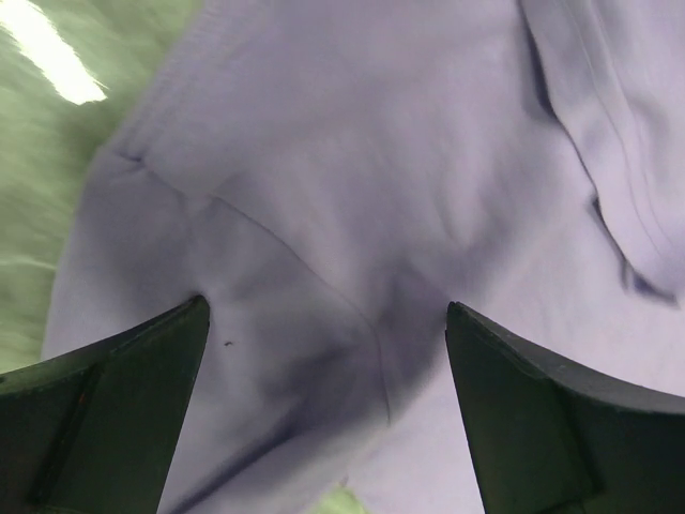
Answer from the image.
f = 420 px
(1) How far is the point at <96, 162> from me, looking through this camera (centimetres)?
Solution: about 12.1 centimetres
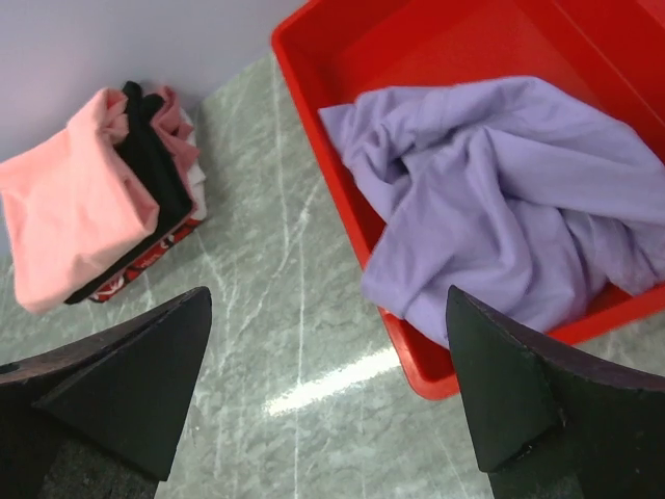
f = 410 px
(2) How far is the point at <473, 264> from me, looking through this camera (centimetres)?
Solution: about 30.0 centimetres
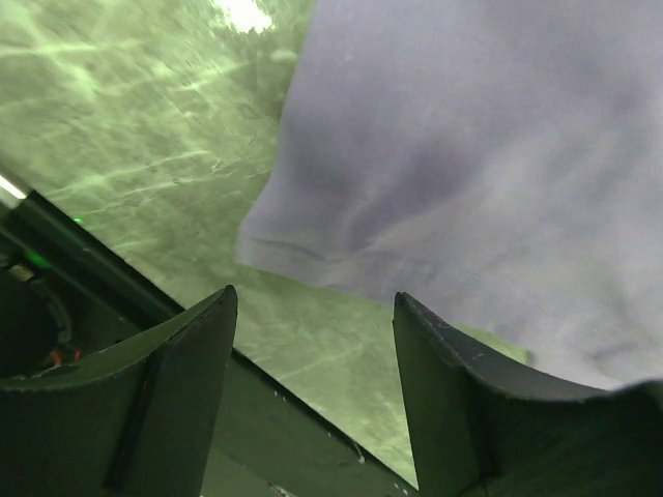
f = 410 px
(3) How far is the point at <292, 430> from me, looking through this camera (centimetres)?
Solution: about 23.6 centimetres
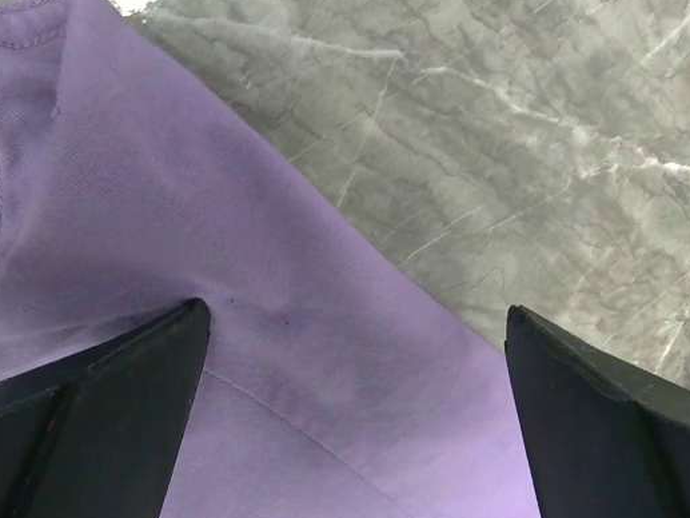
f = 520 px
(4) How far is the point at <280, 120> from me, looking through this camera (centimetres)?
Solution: about 14.3 centimetres
